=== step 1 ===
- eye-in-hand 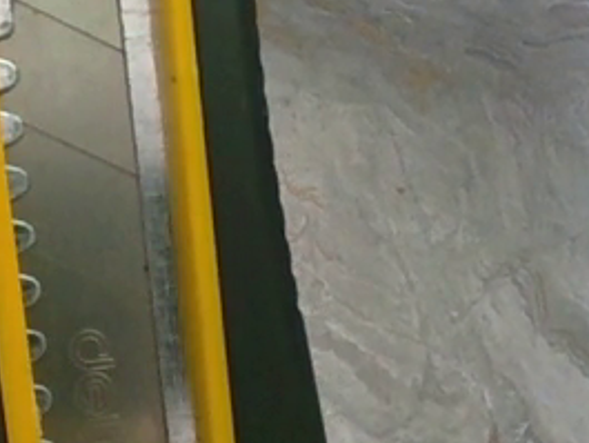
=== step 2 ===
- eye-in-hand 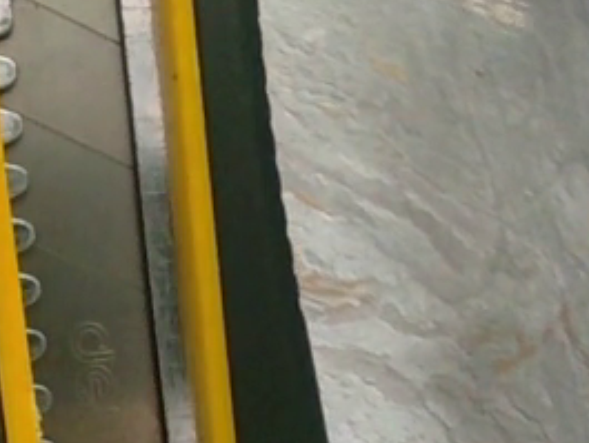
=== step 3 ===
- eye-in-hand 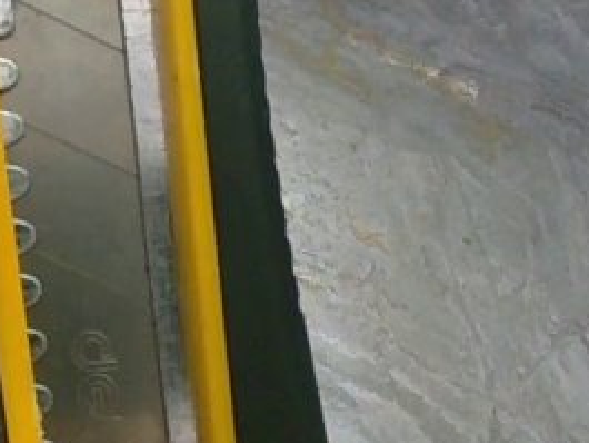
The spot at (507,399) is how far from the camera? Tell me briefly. About 251 millimetres from the camera.
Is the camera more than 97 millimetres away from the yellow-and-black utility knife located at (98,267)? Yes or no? no
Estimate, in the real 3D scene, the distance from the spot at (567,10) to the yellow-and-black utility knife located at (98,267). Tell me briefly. About 238 millimetres apart.
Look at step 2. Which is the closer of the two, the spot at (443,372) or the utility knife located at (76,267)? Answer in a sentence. The utility knife located at (76,267) sits closer.
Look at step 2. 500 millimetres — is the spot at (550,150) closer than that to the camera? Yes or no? yes
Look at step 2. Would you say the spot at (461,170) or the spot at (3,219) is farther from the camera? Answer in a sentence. I think the spot at (461,170).
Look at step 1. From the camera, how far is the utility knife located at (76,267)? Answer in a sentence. It's about 76 millimetres away.
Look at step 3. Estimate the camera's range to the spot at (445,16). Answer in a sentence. That's 269 millimetres.
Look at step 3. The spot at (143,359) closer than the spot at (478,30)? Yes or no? yes
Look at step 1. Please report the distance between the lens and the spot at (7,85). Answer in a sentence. The depth is 75 millimetres.
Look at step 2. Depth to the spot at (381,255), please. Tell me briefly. Maybe 260 millimetres.
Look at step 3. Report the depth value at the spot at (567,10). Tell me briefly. Looks like 282 millimetres.
